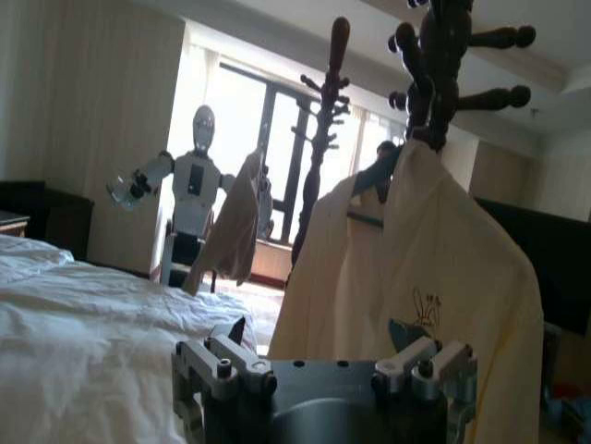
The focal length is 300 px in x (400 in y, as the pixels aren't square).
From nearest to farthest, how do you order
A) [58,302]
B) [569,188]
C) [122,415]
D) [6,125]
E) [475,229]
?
[475,229] < [122,415] < [58,302] < [6,125] < [569,188]

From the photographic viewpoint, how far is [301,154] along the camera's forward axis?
4782mm

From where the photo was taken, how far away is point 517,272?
15.53 inches

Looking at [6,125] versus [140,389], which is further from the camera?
[6,125]

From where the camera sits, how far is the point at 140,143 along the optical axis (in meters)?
3.289

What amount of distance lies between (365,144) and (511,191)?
2.170 meters

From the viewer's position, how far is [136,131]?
3276mm

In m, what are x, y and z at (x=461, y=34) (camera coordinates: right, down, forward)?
(0.296, -0.266, 0.548)

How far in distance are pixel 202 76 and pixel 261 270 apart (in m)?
2.276

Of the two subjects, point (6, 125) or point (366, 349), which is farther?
point (6, 125)

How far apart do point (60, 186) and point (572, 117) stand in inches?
224.11

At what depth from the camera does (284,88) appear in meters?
4.703

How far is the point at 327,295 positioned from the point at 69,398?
732 mm

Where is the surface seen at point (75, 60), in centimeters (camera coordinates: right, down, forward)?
(-234.5, -130.9, 309.0)

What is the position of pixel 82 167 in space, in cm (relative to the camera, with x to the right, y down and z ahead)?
(-229.5, -47.8, 312.9)

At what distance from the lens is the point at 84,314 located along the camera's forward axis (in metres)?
1.179

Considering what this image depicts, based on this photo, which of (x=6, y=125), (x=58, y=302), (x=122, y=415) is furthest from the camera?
(x=6, y=125)

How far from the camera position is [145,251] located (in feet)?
11.014

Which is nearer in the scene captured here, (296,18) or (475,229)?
(475,229)

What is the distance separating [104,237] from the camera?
3.217 meters

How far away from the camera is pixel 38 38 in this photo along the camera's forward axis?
9.070 feet

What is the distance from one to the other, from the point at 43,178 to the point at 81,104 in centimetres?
67.6

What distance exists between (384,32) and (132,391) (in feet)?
9.928
